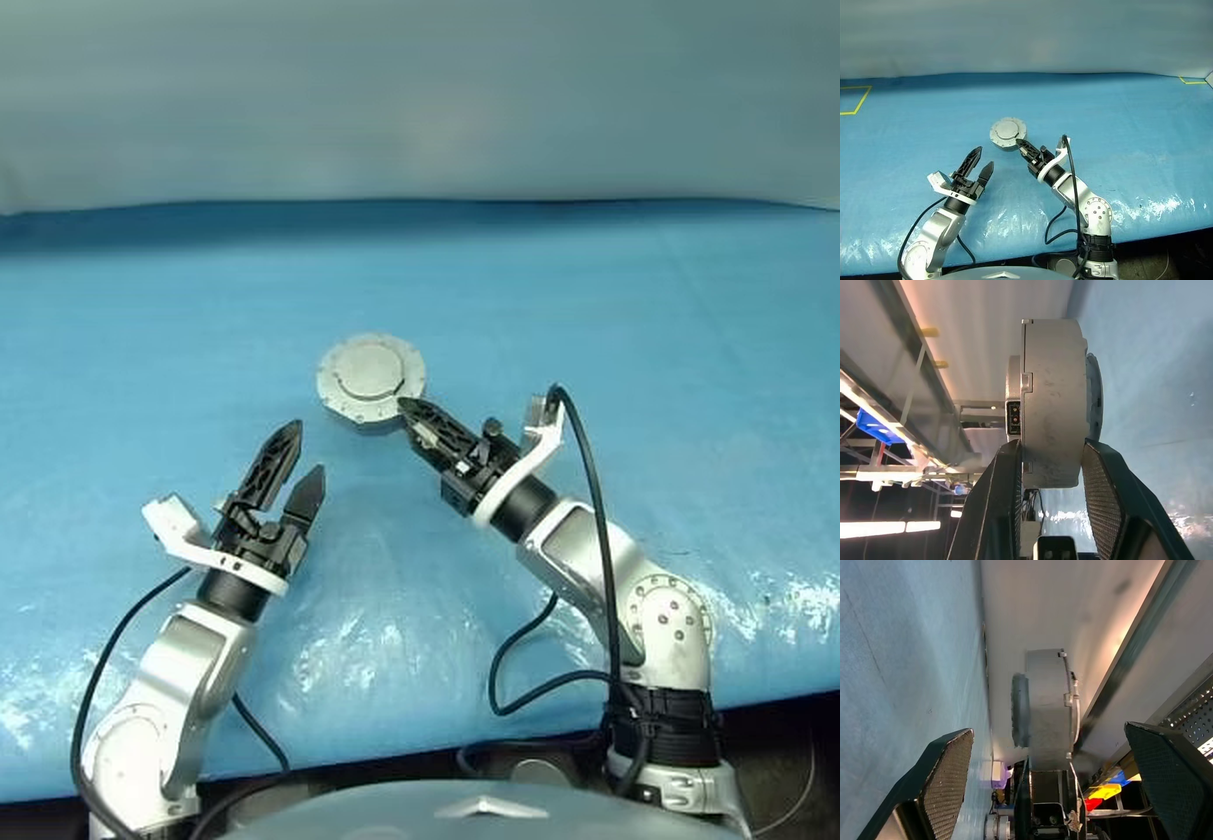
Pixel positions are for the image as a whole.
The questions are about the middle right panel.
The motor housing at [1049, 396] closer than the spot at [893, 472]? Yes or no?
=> Yes.
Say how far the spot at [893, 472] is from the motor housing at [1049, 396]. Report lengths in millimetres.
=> 977 millimetres.
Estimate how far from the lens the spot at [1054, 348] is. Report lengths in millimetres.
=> 95 millimetres.
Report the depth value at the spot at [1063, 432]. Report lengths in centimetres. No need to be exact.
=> 9 centimetres.
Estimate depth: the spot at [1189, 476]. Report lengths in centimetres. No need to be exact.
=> 17 centimetres.
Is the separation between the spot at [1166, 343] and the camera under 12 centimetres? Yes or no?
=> No.
